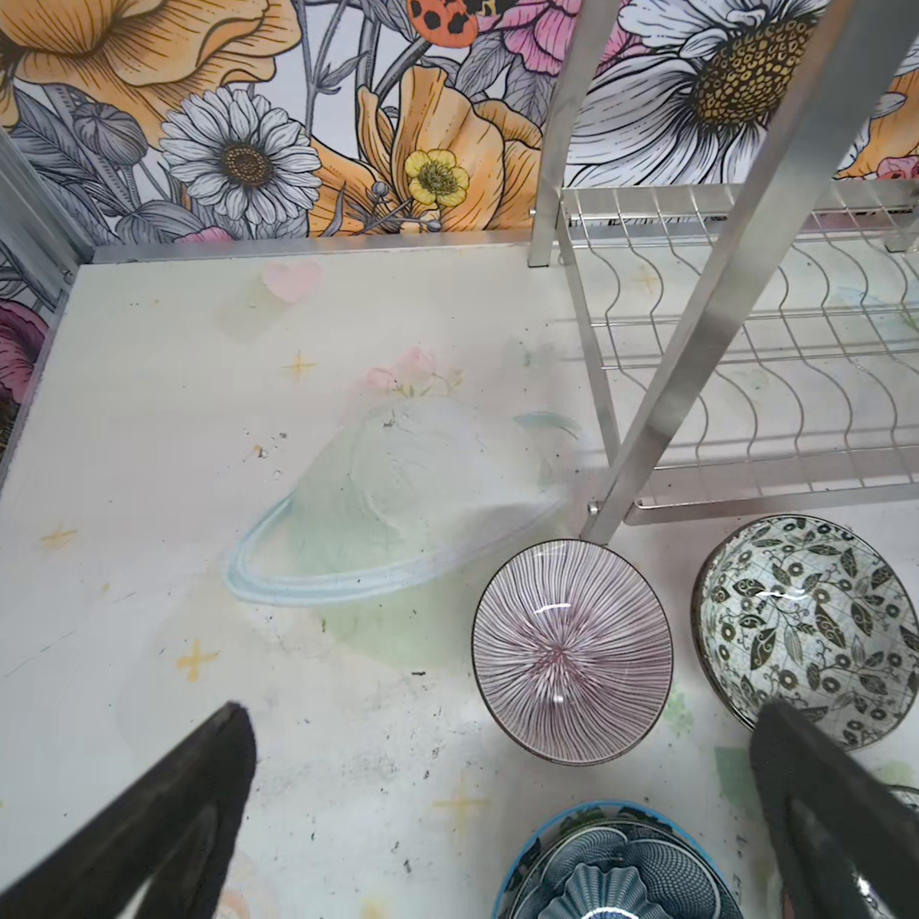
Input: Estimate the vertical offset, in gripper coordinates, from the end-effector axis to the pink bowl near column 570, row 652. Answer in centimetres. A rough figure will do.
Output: down: 17 cm
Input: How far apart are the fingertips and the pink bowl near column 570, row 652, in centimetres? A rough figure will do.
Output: approximately 25 cm
